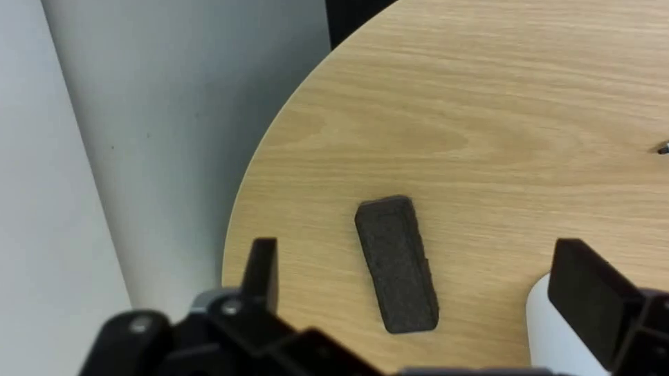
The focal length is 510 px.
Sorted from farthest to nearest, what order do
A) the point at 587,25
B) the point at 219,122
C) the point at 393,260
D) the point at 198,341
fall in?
1. the point at 219,122
2. the point at 393,260
3. the point at 587,25
4. the point at 198,341

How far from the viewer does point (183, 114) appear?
0.571 m

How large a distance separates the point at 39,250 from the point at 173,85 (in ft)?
0.826

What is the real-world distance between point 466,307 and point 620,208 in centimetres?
15.7

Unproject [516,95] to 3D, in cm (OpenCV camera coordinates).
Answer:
(14.3, -7.3, 40.8)

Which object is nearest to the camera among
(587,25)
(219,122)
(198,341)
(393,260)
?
(198,341)

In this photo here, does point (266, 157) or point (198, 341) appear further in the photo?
point (266, 157)

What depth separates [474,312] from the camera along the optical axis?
1.577 feet

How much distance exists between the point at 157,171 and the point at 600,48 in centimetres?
41.4

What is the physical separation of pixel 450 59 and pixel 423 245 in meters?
0.168

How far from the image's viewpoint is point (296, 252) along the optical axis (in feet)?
1.684

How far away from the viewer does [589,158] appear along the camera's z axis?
0.409m

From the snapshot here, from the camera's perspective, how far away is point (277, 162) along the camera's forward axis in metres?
0.484

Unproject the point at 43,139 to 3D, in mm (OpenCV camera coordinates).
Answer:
(-219, -36, 376)

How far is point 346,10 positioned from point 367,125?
0.748 m

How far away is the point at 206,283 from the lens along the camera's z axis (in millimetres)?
601

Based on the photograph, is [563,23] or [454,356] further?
[454,356]

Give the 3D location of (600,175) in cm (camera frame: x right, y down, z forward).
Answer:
(21.0, -1.0, 41.1)

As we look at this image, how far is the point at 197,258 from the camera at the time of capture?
585mm

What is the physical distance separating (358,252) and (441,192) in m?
0.101

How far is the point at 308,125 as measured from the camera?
0.462 metres

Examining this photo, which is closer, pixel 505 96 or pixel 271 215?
pixel 505 96

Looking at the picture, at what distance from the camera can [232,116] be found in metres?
0.681
